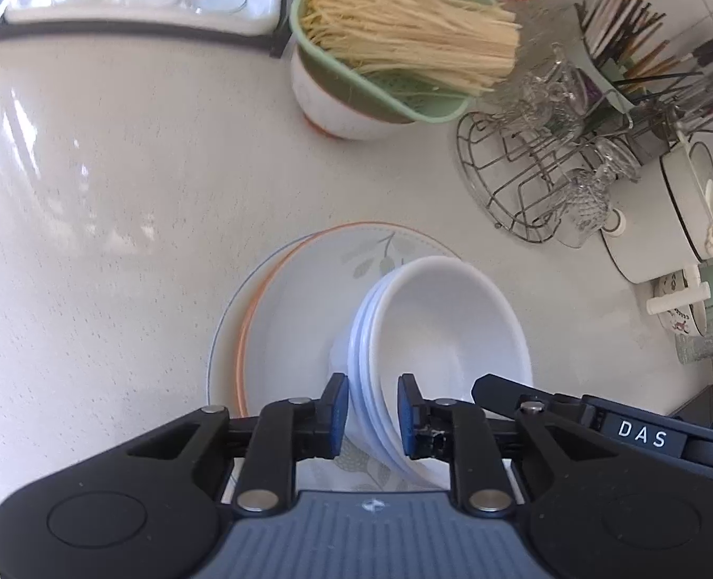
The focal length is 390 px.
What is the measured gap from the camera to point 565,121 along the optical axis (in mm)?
340

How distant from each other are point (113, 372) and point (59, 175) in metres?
0.136

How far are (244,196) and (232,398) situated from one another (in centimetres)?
14.0

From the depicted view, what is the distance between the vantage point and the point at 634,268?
18.91 inches

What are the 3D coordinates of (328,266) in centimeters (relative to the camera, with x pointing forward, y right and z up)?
(23.0, -1.6, 1.3)

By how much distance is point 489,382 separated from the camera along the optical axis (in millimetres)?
201

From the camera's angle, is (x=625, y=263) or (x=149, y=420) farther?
(x=625, y=263)

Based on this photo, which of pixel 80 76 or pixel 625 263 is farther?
pixel 625 263

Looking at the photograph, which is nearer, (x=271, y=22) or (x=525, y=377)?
(x=525, y=377)

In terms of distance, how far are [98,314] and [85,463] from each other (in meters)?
0.168

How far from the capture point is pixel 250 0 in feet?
0.975

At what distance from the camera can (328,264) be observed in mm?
230

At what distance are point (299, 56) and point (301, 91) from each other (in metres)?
0.028

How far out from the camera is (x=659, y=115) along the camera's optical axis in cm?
44.2

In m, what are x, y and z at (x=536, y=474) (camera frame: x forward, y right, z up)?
(0.071, 0.038, -0.040)

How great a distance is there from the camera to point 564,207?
13.77 inches

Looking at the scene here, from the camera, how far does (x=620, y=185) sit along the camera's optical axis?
1.569 feet

